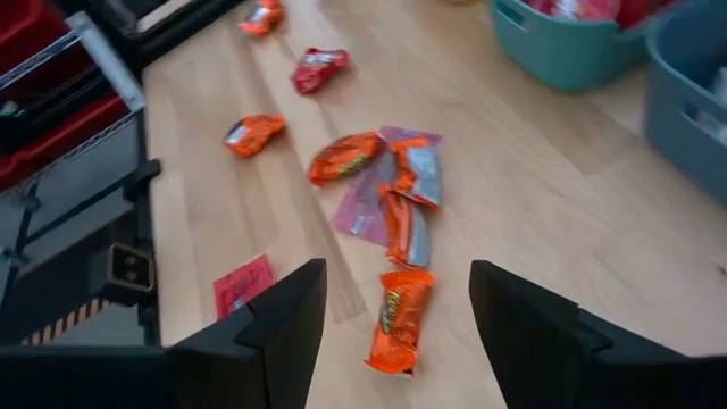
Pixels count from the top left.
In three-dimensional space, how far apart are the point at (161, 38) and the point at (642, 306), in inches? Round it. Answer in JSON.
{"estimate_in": 29}
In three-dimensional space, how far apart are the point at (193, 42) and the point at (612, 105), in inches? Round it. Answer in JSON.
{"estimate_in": 24}
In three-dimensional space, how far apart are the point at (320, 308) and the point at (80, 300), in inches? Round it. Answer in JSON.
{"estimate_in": 85}
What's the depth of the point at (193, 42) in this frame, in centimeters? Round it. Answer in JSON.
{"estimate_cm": 60}
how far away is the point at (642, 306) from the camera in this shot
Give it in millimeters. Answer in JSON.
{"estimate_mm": 218}
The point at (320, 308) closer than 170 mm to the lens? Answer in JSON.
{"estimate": true}
